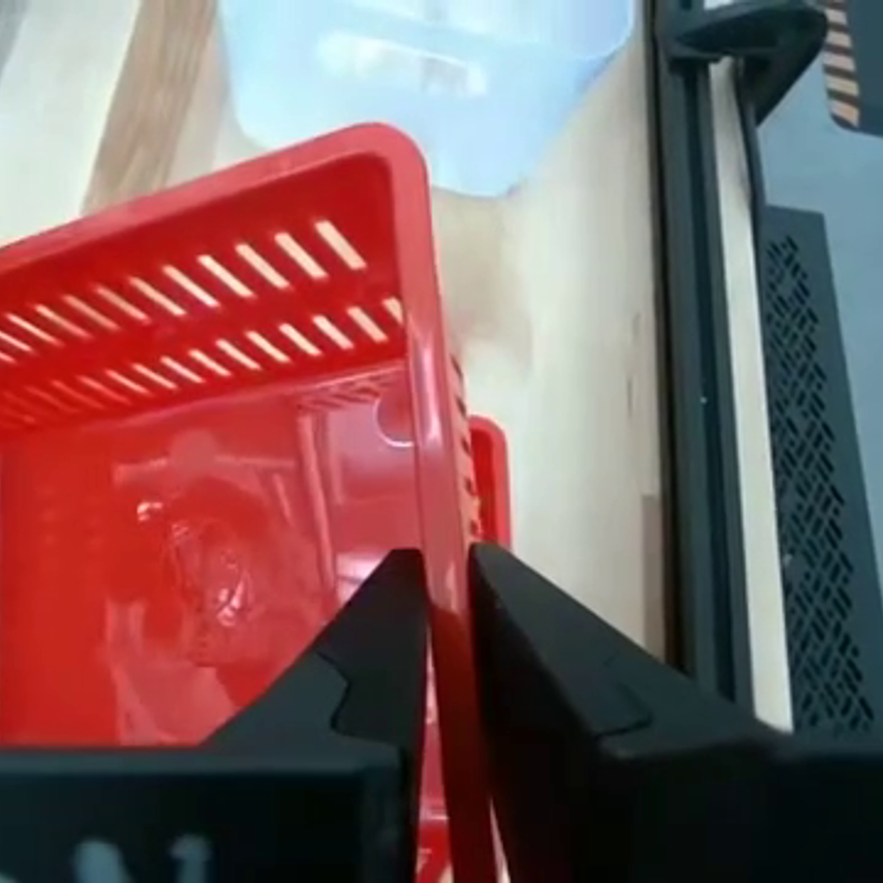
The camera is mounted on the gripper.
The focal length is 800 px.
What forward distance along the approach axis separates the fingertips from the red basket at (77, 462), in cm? 8.3
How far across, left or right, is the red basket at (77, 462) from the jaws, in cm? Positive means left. 8.0
